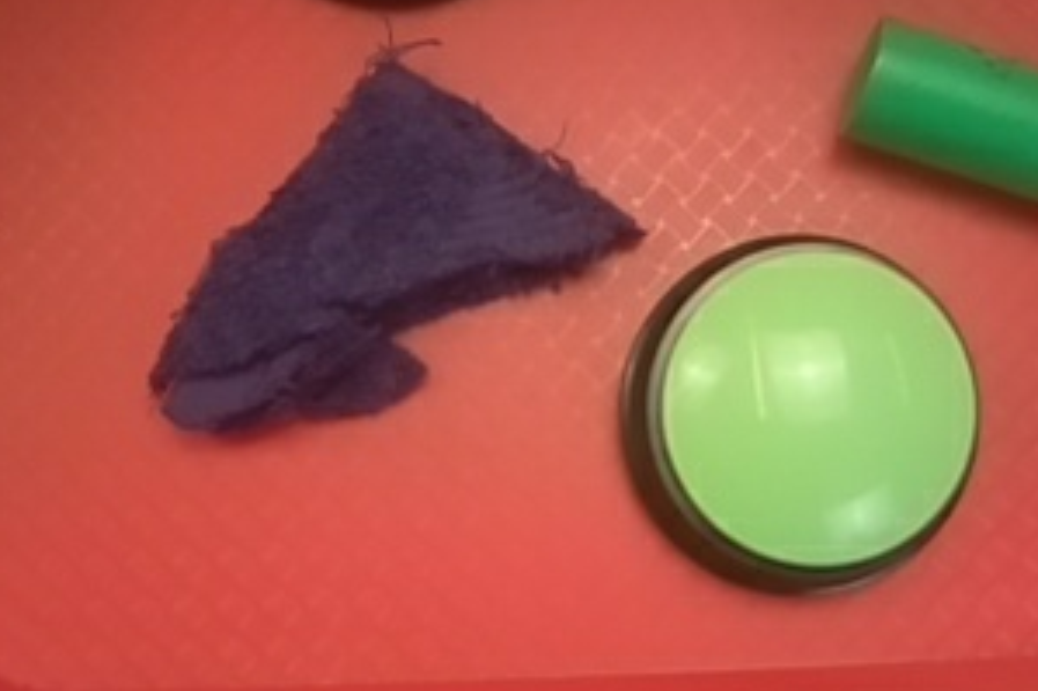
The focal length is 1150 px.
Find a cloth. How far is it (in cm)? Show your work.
Location: (376, 255)
Edges: (262, 432), (515, 141)
Span in pixels = sqrt((515 - 262)^2 + (432 - 141)^2) = 386 px
Real span: about 9.5 cm
Distance = focal length * real span / span in pixels = 1150 * 9.5 / 386 = 28.3 cm
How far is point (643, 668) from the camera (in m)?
0.282
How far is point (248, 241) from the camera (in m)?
0.277
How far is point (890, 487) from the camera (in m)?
0.252
